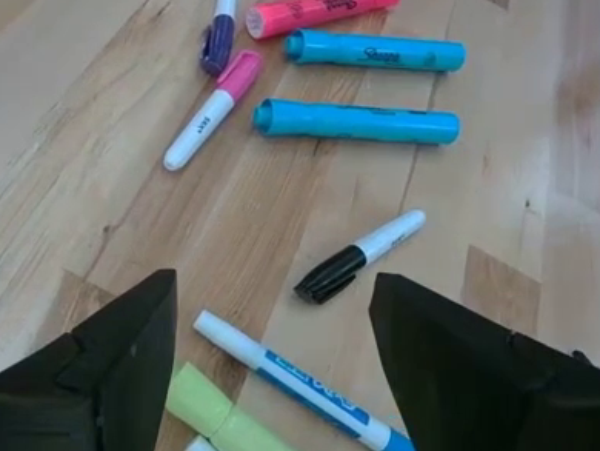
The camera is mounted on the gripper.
Prompt: From the wrist camera, does the black-capped pen seen at 356,256 show up left or right of the gripper?
Response: Right.

Prompt: Find the offset of the blue-and-white pen seen at 299,385 from the fingertip point, expressed in the gripper frame. Measure in metres.
Response: Right 0.016 m, down 0.079 m, forward 0.065 m.

Prompt: Along the gripper's forward direction, how far do the fingertips have left to the black-capped pen seen at 356,256? Measure in metres.
Response: Approximately 0.112 m.

